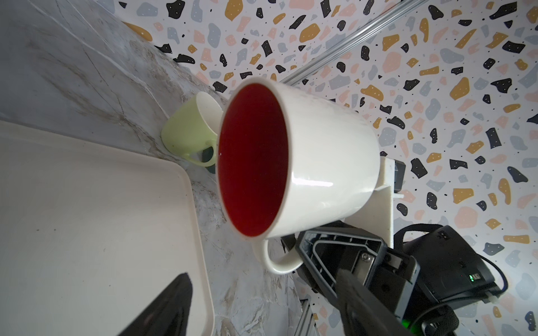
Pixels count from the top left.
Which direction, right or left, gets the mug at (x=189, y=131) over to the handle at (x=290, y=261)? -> right
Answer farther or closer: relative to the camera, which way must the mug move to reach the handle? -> closer
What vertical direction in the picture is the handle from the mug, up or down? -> down
